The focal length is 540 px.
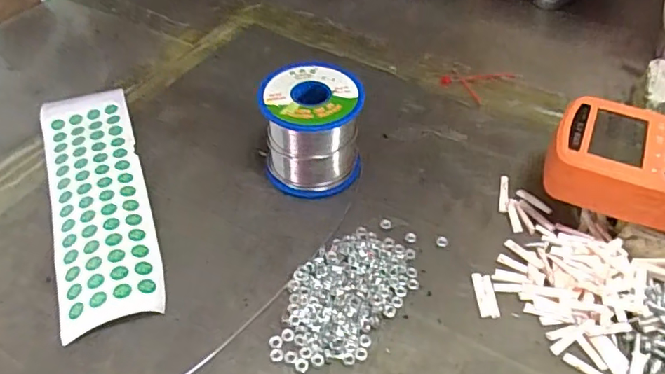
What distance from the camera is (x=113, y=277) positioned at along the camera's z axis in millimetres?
303

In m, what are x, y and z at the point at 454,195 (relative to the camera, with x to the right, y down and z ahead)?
(0.082, 0.005, 0.363)

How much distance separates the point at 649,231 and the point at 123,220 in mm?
310

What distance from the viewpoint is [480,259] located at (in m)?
0.327

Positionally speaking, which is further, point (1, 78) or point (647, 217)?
point (1, 78)

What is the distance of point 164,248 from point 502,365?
0.203 m

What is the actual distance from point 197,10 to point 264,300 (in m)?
0.331

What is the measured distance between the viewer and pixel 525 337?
11.55 inches

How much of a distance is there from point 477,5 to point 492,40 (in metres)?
0.063

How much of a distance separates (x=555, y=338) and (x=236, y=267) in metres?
0.184

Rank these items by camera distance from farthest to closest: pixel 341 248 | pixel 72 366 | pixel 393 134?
pixel 393 134 > pixel 341 248 > pixel 72 366

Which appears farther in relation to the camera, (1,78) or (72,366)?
(1,78)

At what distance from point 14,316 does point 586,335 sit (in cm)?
31.2

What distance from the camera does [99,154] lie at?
37.3 centimetres

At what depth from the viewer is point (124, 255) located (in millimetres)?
314

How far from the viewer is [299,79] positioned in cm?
34.8

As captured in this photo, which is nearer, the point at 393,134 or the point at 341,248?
the point at 341,248

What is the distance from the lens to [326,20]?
517 millimetres

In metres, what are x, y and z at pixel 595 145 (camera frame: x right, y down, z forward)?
(0.148, -0.023, 0.303)

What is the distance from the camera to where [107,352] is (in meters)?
0.285

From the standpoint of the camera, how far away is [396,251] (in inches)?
12.94

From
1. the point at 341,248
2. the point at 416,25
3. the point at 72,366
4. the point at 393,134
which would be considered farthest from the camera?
the point at 416,25

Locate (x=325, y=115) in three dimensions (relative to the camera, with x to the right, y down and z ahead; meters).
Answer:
(-0.004, -0.043, 0.325)
